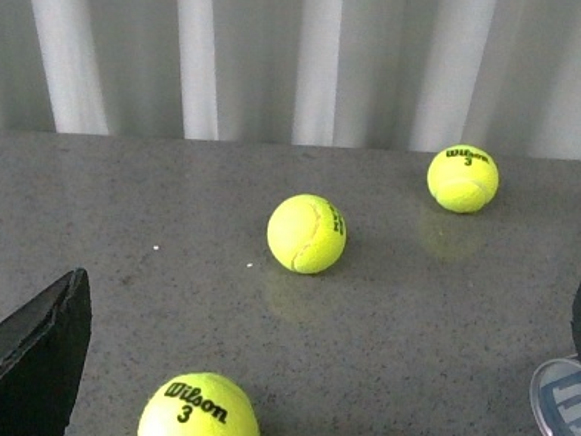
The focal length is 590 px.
Say whether the arm needs to shift left or right to align with the can at (x=563, y=407). -> Right
How far does the TCP still need to travel forward to reach the level of the can at (x=563, y=407)? -> 193 mm
